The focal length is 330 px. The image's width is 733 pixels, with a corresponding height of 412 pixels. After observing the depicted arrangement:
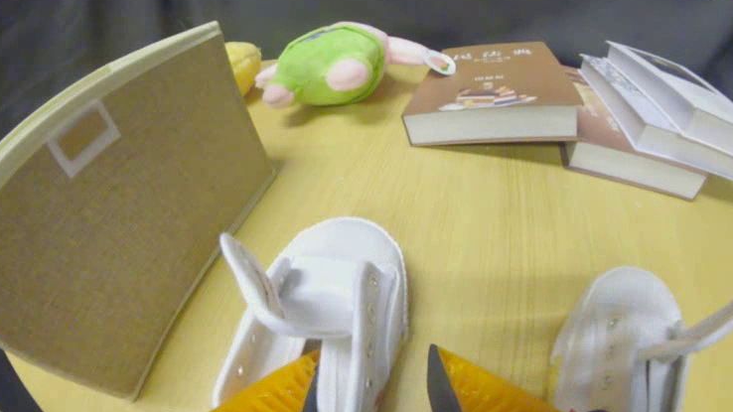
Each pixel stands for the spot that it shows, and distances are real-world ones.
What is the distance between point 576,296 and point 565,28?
2.190 ft

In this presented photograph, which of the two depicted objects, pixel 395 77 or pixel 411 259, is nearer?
pixel 411 259

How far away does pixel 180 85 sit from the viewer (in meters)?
0.180

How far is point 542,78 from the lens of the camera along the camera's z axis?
0.953 feet

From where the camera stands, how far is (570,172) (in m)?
0.275

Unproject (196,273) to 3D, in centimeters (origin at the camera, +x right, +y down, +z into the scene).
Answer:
(-13.6, 5.8, 22.8)

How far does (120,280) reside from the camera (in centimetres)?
15.5

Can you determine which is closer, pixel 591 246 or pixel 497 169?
pixel 591 246

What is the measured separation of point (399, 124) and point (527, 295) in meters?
0.259

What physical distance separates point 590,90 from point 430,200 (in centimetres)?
30.8

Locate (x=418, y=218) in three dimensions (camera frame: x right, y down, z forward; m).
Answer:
(0.041, 0.012, 0.257)

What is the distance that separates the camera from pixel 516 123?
0.270 meters

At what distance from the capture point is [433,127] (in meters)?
0.306

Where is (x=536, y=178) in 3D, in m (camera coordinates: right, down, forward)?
(0.158, -0.032, 0.275)

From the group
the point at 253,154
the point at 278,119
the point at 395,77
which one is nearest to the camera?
the point at 253,154

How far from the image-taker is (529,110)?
0.256 meters

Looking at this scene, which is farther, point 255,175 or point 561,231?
point 255,175

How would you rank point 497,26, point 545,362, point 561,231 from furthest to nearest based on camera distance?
point 497,26, point 561,231, point 545,362

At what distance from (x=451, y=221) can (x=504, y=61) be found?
0.943 feet

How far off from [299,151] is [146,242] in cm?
20.2

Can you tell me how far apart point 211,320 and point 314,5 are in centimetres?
81.7

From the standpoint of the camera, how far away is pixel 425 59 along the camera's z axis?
36.6cm

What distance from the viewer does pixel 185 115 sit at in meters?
0.192
